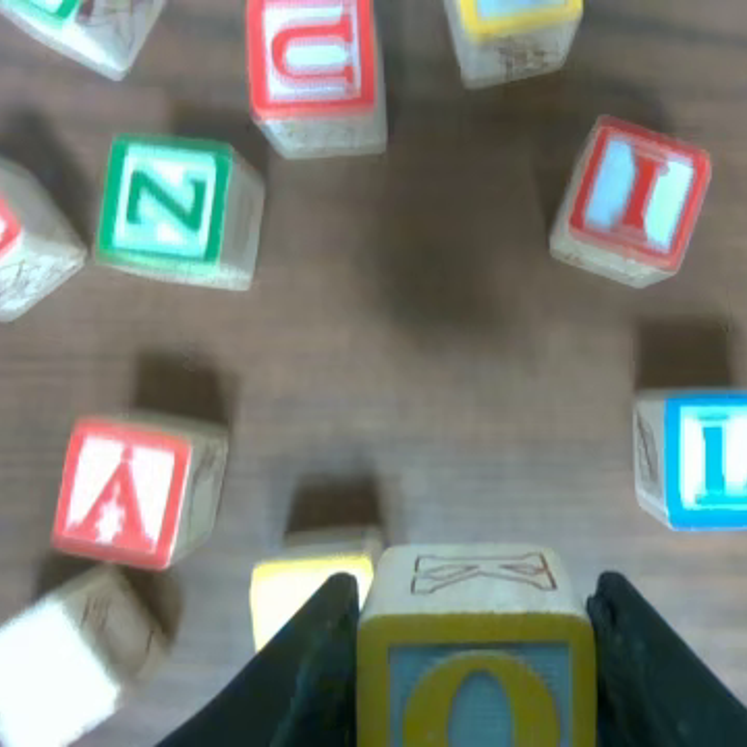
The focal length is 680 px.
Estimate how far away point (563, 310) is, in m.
0.194
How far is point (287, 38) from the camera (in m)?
0.162
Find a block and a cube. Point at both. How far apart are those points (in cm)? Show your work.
Block: pixel (476, 633), depth ≈ 8.0 cm
Cube: pixel (623, 227), depth ≈ 16.5 cm
Offset across the image ≈ 7.6 cm
Depth offset = 16.5 - 8.0 = 8.5 cm
Total distance = √(offset across the image² + depth offset²) = √(7.6² + 8.5²) = 11.4 cm
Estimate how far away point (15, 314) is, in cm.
19.1
